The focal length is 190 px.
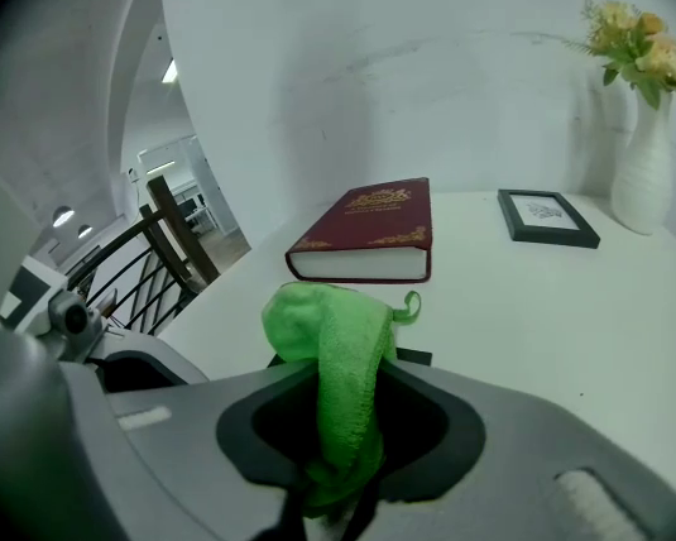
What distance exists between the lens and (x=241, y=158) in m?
0.531

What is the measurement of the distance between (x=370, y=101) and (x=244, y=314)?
423 mm

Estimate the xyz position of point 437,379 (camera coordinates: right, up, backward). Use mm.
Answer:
(43, -48, -70)

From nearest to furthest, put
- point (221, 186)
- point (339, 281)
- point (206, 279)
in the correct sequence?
point (339, 281)
point (221, 186)
point (206, 279)

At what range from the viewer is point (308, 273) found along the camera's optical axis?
228 mm

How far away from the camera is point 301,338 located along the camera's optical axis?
4.84 inches

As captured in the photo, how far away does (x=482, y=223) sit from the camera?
0.213 meters

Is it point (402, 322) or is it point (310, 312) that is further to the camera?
point (402, 322)

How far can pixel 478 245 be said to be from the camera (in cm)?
18.3

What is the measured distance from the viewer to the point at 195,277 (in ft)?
8.220

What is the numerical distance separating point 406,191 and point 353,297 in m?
0.213

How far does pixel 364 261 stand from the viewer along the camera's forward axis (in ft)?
0.594

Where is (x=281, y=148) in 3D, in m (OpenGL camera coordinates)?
(-0.155, 0.321, -0.447)

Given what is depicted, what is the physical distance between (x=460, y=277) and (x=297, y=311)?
14.8 cm

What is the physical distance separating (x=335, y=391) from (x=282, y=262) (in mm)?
245

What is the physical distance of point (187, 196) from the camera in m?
3.952

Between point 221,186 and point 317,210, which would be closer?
point 317,210

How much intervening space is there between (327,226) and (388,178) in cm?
23.0

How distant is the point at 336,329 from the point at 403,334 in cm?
6.6

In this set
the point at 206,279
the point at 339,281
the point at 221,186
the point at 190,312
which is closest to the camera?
the point at 339,281

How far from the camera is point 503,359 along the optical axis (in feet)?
0.303

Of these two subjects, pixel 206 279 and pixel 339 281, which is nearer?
pixel 339 281

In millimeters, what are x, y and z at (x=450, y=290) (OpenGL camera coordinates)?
(100, -18, -153)
